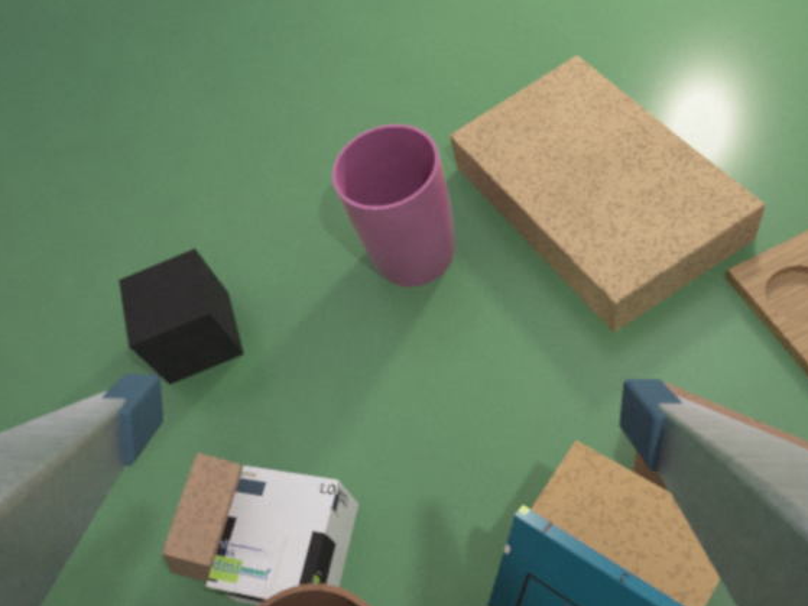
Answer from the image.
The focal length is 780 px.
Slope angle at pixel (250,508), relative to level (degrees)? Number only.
0
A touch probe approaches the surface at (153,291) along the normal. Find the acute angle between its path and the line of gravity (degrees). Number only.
0
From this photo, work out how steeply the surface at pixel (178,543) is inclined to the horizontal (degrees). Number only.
25
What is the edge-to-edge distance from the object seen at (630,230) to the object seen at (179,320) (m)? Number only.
0.198
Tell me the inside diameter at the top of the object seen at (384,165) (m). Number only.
0.064
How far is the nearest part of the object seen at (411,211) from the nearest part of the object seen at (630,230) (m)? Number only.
0.034
